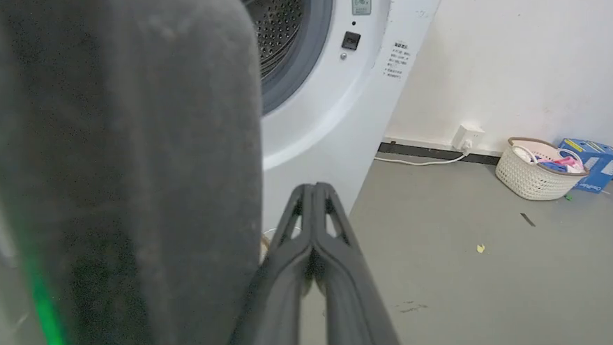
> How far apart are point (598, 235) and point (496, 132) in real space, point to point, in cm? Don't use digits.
fifty centimetres
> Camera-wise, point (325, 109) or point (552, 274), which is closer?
point (325, 109)
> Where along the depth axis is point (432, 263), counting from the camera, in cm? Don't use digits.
eighty-four centimetres
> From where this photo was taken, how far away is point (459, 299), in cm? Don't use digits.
seventy-seven centimetres
